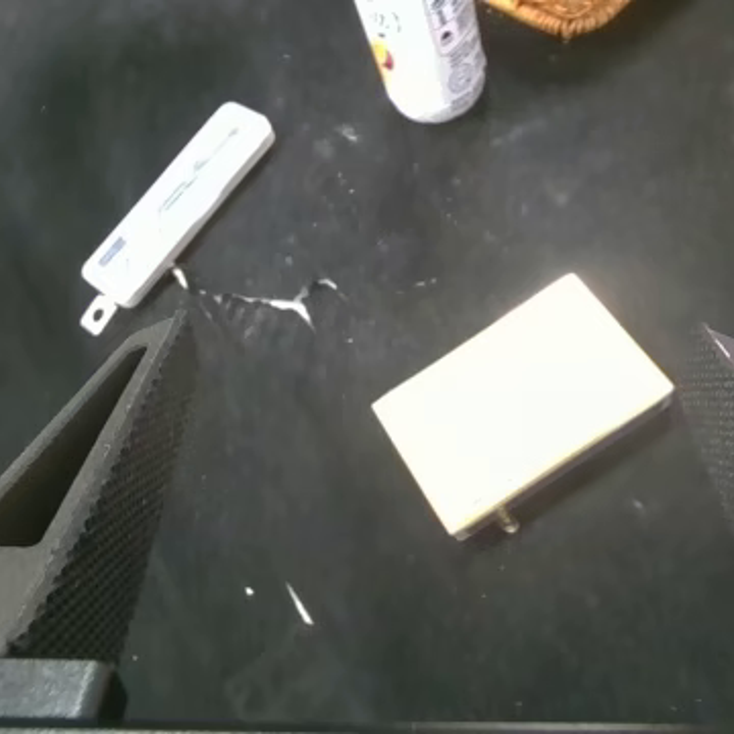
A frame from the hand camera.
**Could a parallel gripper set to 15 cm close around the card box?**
yes

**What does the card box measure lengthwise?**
around 9.6 cm

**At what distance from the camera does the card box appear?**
around 25.0 cm

